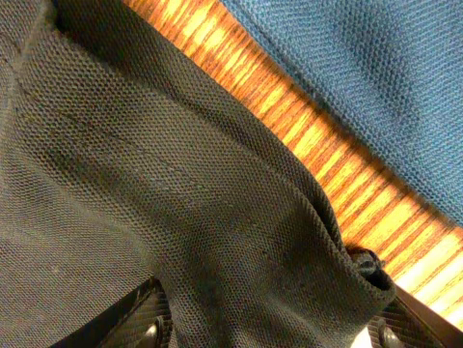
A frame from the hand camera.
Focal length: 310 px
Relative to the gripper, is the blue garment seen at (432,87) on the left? No
